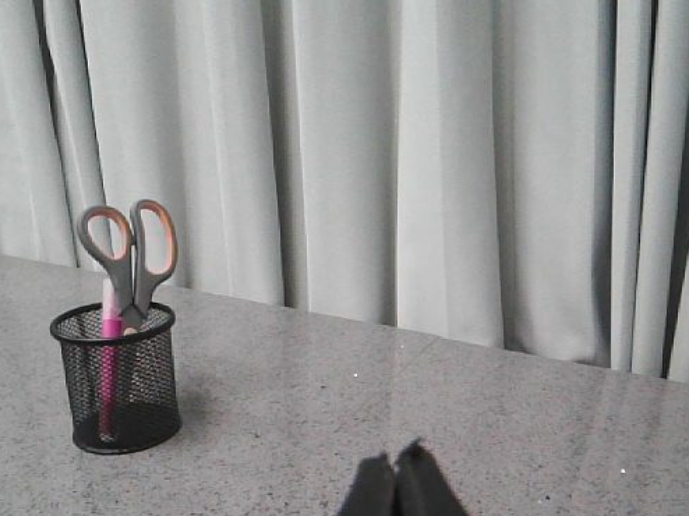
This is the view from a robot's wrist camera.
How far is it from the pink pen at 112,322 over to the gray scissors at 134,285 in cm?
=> 3.5 cm.
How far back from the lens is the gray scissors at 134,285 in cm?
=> 55.7 cm.
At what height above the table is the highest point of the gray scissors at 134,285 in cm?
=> 15.1 cm.
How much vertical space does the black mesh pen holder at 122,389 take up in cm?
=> 9.4 cm.
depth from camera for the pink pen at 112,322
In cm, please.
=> 54.7 cm.
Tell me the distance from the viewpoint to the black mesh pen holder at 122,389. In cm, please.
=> 51.9 cm.
